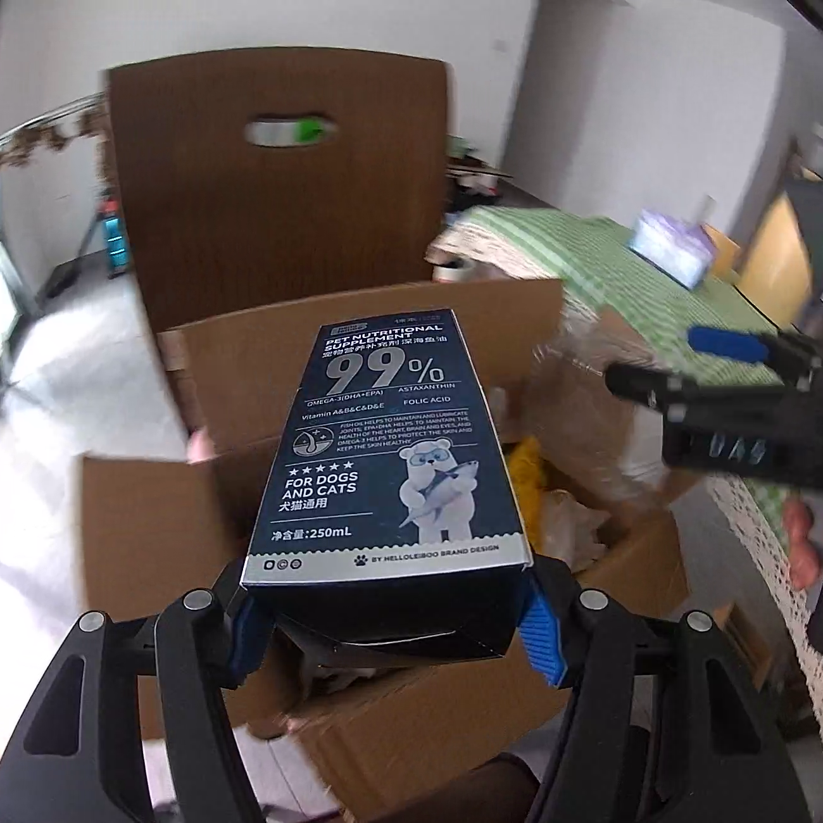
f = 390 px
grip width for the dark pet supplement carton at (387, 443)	6.3cm
